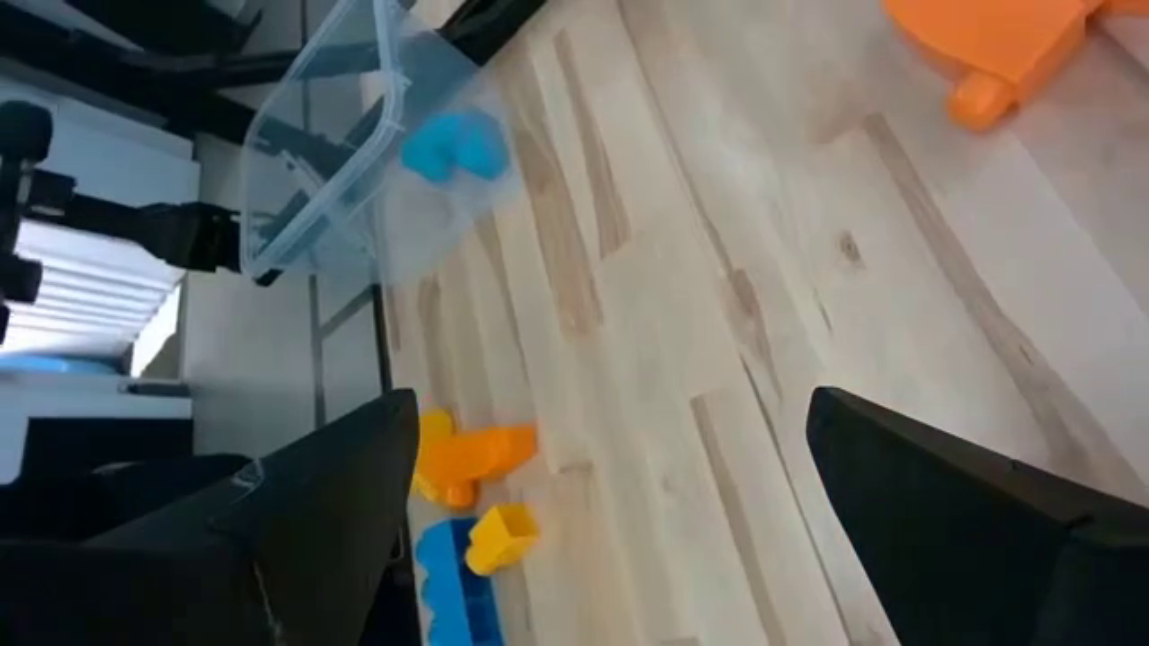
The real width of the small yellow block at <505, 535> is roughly 0.056 m.
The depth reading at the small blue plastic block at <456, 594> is 0.448 m.
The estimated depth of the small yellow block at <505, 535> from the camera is 0.427 m.
